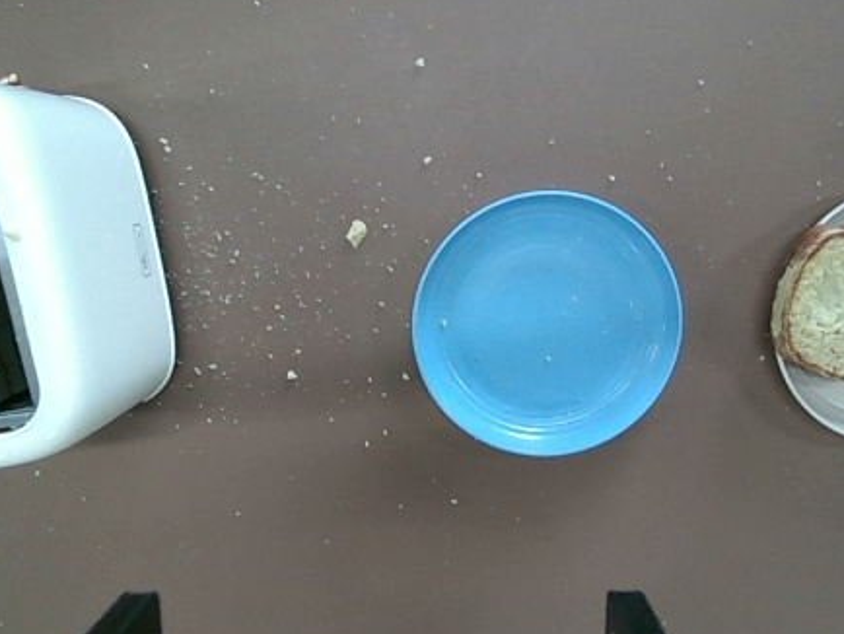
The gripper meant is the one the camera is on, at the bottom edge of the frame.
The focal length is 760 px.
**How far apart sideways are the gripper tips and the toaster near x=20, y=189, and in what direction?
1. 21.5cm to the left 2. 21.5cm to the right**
1

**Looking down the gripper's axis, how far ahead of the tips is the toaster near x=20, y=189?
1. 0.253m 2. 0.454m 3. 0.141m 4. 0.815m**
1

